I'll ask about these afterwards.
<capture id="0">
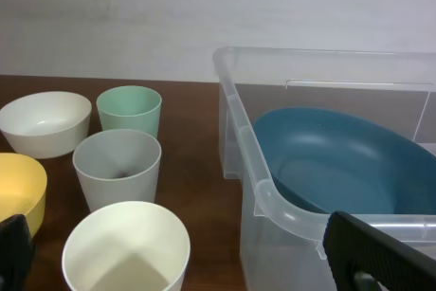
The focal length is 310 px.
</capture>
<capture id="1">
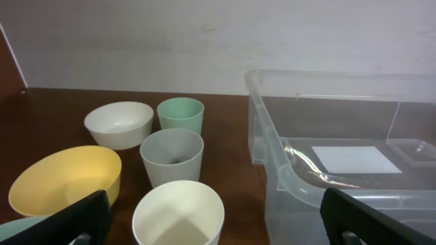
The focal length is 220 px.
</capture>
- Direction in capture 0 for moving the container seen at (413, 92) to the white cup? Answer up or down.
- down
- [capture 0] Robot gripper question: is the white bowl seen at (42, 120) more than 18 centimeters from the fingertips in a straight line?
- yes
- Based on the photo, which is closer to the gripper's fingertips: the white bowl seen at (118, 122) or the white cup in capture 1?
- the white cup
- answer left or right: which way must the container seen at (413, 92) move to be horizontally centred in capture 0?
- left
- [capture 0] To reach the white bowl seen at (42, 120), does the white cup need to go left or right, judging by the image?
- left
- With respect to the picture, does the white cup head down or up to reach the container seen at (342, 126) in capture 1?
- up
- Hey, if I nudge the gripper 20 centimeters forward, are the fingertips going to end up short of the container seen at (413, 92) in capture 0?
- yes
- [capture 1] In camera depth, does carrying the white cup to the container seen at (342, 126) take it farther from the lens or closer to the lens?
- farther
